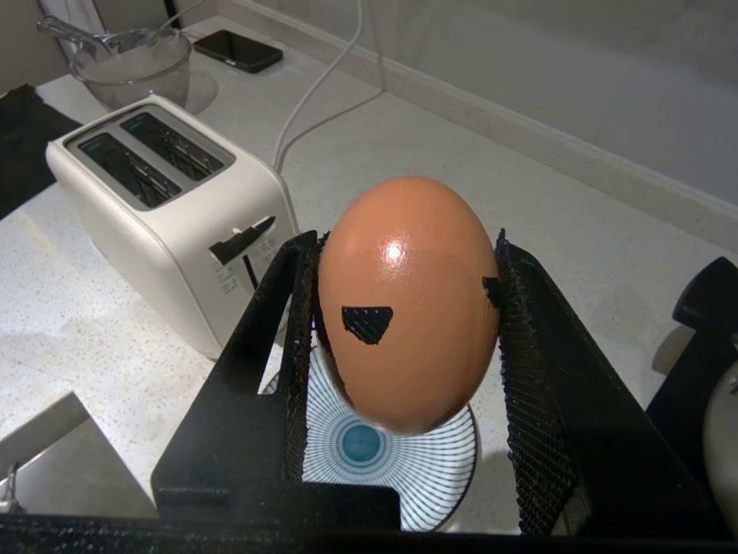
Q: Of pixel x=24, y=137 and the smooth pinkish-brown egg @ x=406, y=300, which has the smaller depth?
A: smooth pinkish-brown egg @ x=406, y=300
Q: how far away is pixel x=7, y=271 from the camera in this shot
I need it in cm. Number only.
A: 54.4
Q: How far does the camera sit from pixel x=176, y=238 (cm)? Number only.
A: 35.0
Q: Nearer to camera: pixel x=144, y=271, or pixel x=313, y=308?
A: pixel x=313, y=308
